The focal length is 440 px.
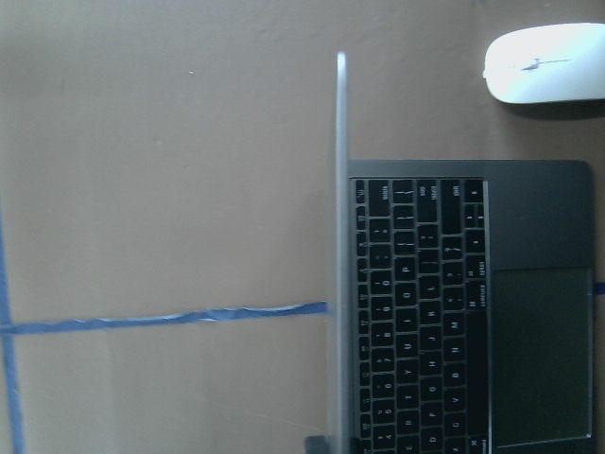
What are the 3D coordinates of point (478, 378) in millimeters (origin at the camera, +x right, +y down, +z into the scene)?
(127, 108, 319)

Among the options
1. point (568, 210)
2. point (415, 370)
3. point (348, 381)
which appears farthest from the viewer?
point (568, 210)

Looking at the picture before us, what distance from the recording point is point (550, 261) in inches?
13.18

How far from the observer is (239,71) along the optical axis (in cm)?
34.9

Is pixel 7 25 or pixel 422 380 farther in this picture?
pixel 7 25

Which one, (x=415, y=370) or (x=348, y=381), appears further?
(x=415, y=370)

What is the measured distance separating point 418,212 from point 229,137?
15.7 centimetres

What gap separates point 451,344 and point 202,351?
19.0 cm

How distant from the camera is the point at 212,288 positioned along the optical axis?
351 mm

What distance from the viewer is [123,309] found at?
35.0 centimetres

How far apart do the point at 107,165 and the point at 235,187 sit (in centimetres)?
10.3

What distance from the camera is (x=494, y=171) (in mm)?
328

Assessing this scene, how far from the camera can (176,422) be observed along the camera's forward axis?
352mm

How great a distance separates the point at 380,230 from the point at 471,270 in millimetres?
73

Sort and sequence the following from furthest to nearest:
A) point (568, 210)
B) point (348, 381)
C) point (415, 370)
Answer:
point (568, 210), point (415, 370), point (348, 381)

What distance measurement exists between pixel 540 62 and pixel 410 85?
9.8cm

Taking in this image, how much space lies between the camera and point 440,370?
1.031 ft

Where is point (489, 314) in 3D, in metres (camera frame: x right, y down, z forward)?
(0.136, 0.062, 0.321)

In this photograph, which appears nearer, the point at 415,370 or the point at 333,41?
the point at 415,370

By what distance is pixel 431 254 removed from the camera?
31.4cm

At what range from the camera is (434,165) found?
0.320 meters

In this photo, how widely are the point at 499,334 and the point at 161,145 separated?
11.67 inches

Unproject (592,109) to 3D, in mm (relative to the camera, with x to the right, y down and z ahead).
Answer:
(233, -97, 352)
